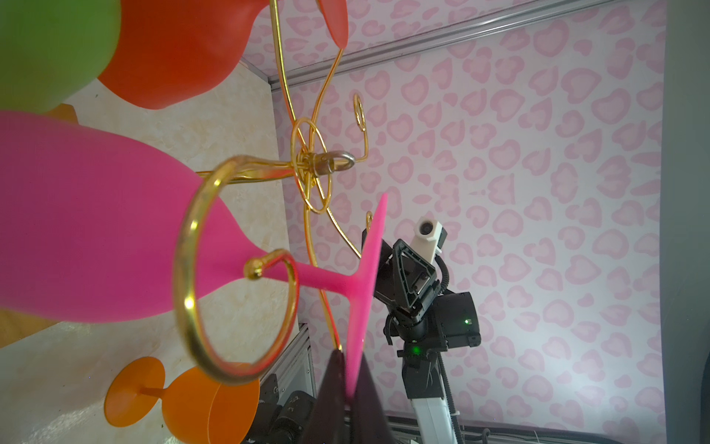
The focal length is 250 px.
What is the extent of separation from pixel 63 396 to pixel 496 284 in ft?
2.75

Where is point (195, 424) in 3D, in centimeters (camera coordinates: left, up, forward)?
(15.4, -19.4, 25.5)

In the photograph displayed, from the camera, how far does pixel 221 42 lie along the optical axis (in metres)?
0.17

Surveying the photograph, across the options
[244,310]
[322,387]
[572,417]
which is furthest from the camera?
[572,417]

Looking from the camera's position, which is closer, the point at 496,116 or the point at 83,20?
the point at 83,20

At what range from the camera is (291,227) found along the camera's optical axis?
0.82m

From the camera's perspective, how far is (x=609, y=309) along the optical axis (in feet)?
2.06

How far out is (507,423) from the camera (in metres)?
0.71

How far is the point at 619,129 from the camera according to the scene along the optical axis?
578 mm

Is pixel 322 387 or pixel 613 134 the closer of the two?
pixel 322 387

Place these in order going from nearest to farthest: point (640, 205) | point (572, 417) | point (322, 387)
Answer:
point (322, 387) → point (640, 205) → point (572, 417)

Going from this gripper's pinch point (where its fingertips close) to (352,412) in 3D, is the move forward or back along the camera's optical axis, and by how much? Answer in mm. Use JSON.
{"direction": "back", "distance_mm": 27}

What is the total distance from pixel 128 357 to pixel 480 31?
2.960 ft

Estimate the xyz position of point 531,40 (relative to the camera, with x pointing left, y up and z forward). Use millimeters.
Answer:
(-447, 408, 596)

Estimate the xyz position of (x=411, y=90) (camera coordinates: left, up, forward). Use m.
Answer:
(-0.181, 0.338, 0.681)

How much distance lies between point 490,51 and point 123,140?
0.78m

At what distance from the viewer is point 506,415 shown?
0.71 meters

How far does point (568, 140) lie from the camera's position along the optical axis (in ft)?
1.99

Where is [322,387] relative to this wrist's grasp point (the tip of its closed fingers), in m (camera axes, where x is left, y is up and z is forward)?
(0.006, 0.005, -0.020)

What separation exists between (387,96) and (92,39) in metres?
0.68

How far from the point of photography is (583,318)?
643 mm

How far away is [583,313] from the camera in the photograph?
25.26 inches

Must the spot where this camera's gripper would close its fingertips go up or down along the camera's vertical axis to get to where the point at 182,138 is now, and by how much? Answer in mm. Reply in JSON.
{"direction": "up", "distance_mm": 187}

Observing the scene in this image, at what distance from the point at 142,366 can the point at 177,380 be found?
0.09 m

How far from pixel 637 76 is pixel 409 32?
1.694ft

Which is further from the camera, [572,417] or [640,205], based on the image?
[572,417]

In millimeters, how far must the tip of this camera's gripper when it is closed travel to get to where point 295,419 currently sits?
494
